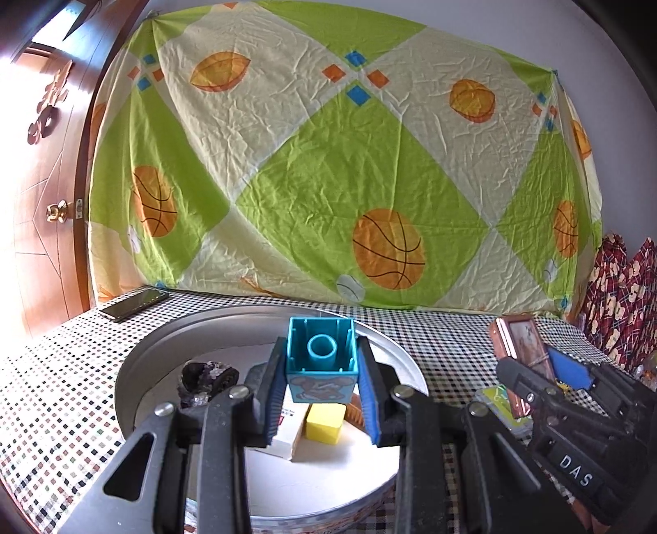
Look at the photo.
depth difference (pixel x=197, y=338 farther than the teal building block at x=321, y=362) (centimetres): 17
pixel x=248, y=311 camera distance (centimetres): 32
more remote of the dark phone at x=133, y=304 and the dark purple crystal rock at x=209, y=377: dark phone
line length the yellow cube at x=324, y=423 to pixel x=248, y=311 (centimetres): 18
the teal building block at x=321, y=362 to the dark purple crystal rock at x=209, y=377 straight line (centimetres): 16
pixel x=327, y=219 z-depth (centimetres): 46
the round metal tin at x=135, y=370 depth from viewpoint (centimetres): 17
